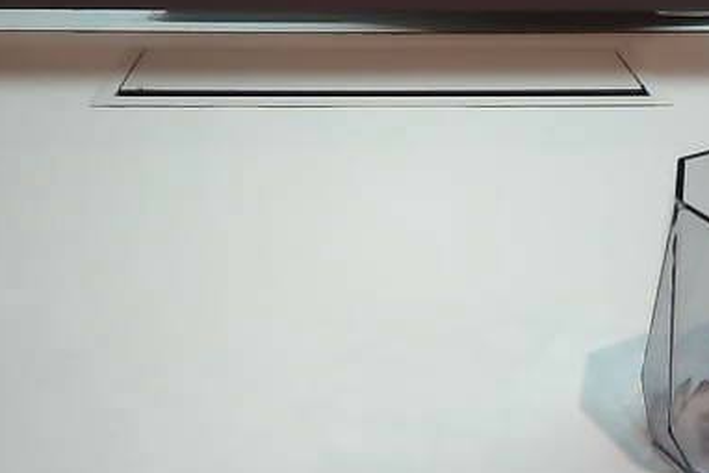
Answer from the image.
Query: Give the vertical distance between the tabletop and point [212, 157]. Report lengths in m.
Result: 0.00
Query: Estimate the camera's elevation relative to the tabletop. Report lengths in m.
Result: 0.23
